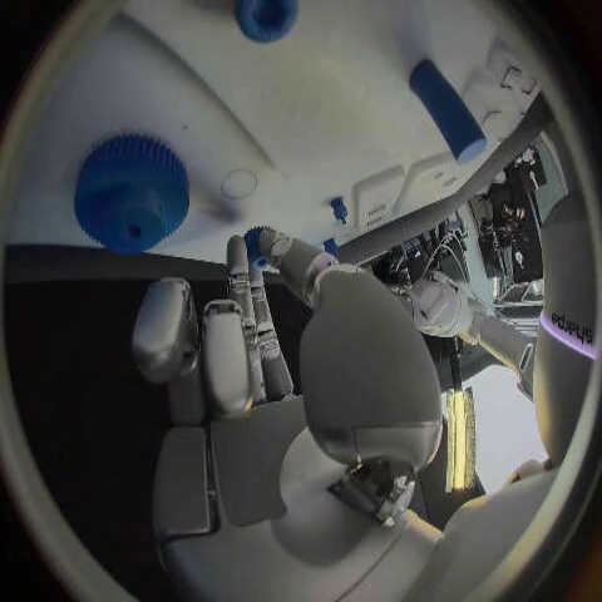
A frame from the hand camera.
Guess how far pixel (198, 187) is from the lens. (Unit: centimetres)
8.0
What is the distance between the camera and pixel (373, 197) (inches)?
6.1
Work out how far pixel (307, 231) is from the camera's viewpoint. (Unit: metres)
0.203
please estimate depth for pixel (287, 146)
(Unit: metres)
0.076
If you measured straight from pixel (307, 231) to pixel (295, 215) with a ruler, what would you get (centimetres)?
4.9
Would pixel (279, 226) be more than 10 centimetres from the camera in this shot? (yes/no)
yes
